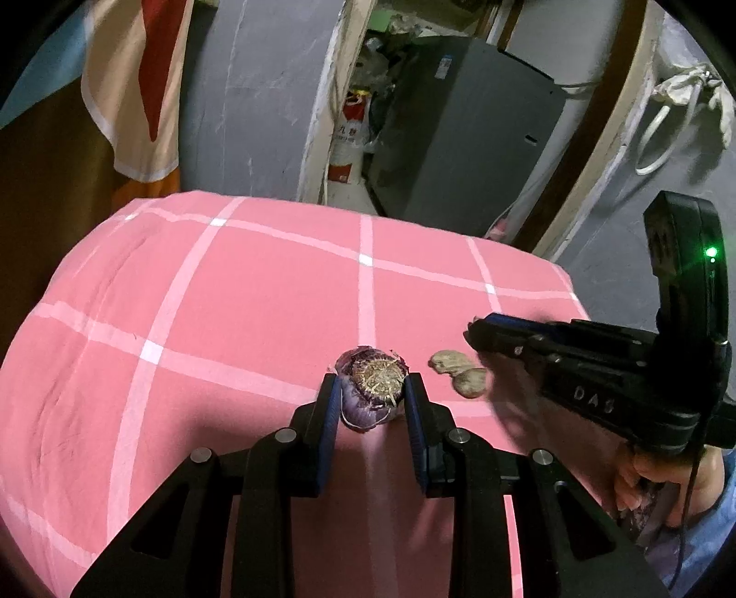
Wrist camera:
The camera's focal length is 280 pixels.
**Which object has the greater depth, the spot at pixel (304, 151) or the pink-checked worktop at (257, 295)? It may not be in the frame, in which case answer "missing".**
In terms of distance to the camera, between the spot at pixel (304, 151) and the pink-checked worktop at (257, 295) the larger belongs to the spot at pixel (304, 151).

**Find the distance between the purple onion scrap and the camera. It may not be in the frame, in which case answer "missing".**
Relative to the camera, the purple onion scrap sits at a depth of 114 mm.

